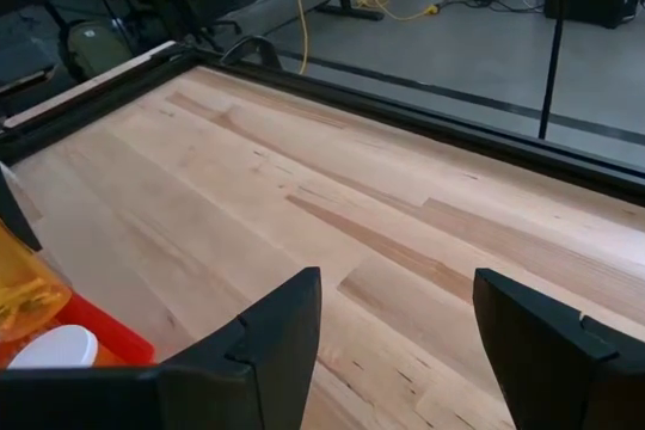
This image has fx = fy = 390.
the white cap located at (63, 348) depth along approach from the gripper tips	2.8 in
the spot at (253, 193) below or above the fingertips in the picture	above
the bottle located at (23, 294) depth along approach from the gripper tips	3.5 in
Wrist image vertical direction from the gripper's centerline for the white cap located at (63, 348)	down
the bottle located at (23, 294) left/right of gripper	left
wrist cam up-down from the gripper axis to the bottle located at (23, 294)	2.4 in down
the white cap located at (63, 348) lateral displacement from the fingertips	6.8 in to the left
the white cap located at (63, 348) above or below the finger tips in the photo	below
